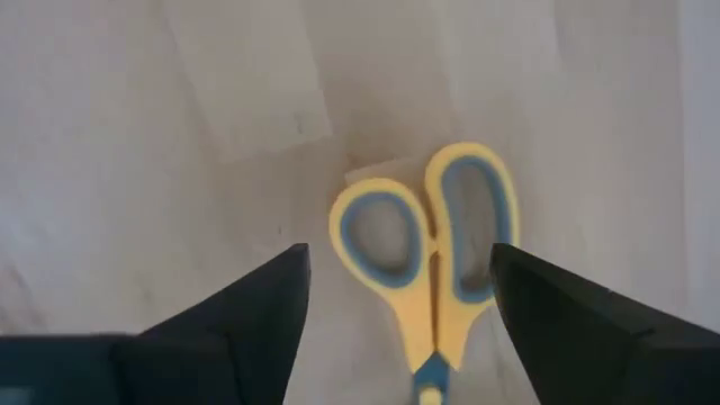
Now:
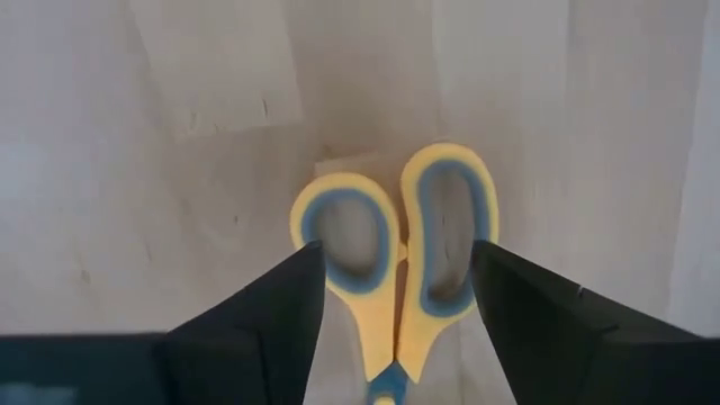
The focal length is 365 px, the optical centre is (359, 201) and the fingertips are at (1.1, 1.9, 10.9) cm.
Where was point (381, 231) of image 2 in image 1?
[411, 230]
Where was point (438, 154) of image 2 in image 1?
[457, 152]
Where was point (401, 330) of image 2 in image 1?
[438, 319]
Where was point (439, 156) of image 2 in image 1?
[459, 154]
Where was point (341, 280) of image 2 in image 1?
[377, 276]
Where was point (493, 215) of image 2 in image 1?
[513, 205]
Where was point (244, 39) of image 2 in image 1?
[276, 68]
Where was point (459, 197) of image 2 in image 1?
[480, 191]
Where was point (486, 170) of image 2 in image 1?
[503, 166]
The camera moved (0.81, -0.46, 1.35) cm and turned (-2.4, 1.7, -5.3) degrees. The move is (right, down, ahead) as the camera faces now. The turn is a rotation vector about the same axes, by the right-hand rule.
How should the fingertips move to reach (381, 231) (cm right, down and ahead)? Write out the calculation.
Same point in image 1: (411, 230)
Lens distortion: small
With the camera's turn undone = (411, 230) rotated by (2.4, -1.7, 5.3) degrees = (398, 219)
Disparity in x = 398 - 381 = 17 px
Pixels from centre = 398 - 359 = 39 px
Depth = (focal length · move right - pixels from centre · move ahead) / disparity = (365 · 0.81 - 39 · 1.35) / 17 = (295.65 - 52.65) / 17 = 243 / 17 = 14.3 cm
Right of the camera = (x - centre x) · depth / focal length = (381 - 359) · 14.3 / 365 = 0.9 cm
Down from the camera = (y - centre y) · depth / focal length = (231 - 201) · 14.3 / 365 = 1.2 cm
From the fingertips = (right, down, depth) - fingertips = (0.9, 1.2, 14.3) - (1.1, 1.9, 10.9) = (-0.2, -0.7, 3.4) cm
Would closing now pinch that exact spot? no
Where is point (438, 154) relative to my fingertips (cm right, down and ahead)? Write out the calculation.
Same point in image 1: (457, 152)
Lens distortion: small
With the camera's turn undone = (457, 152) rotated by (2.4, -1.7, 5.3) degrees = (451, 146)
Disparity in x = 451 - 438 = 13 px
Pixels from centre = 451 - 359 = 92 px
Depth = (focal length · move right - pixels from centre · move ahead) / disparity = (365 · 0.81 - 92 · 1.35) / 13 = (295.65 - 124.2) / 13 = 171.45 / 13 = 13.2 cm
Right of the camera = (x - centre x) · depth / focal length = (438 - 359) · 13.2 / 365 = 2.9 cm
Down from the camera = (y - centre y) · depth / focal length = (154 - 201) · 13.2 / 365 = -1.7 cm
From the fingertips = (right, down, depth) - fingertips = (2.9, -1.7, 13.2) - (1.1, 1.9, 10.9) = (1.8, -3.6, 2.3) cm
Would closing now pinch that exact spot? no
